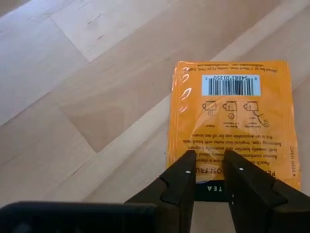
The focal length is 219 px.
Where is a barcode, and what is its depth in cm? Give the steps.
Pixel: (232, 84)
Endpoints: (201, 85), (259, 85)
Apparent span = 259 - 201 = 58 px
Physical span ≈ 2.7 cm
Depth = focal length * physical span / apparent span = 219 * 2.7 / 58 = 10.2 cm
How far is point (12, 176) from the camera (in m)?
0.093
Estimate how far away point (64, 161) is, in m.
0.094
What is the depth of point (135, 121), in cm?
9.9
